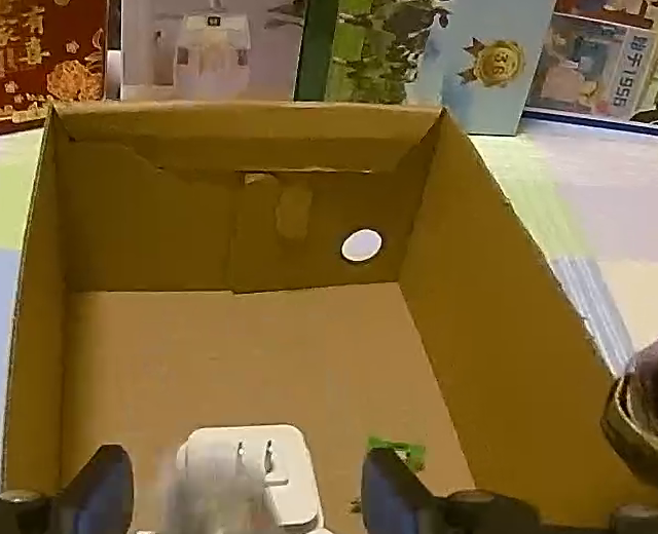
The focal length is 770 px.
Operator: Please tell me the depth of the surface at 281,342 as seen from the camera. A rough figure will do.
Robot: 44cm from the camera.
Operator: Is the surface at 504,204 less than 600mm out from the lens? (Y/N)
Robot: Y
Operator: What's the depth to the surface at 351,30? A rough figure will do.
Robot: About 56cm from the camera.
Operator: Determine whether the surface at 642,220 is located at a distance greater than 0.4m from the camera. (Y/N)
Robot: Y
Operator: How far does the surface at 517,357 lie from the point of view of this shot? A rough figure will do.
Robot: The surface at 517,357 sits about 34cm away.
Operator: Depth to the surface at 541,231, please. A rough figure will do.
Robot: 57cm from the camera.
